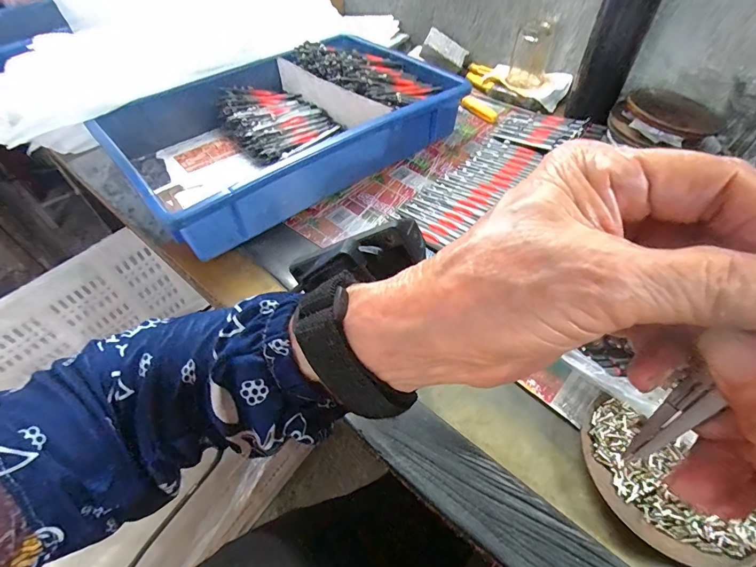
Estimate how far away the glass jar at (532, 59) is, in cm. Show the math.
Edges: (538, 20), (524, 89)
Physical size ≈ 11.0 cm
Size in pixels = √((538 - 524)² + (89 - 20)²) = 70 px
Focal length ≈ 370 px
Distance = focal length · physical size / size in pixels = 370 · 11.0 / 70 = 58.1 cm
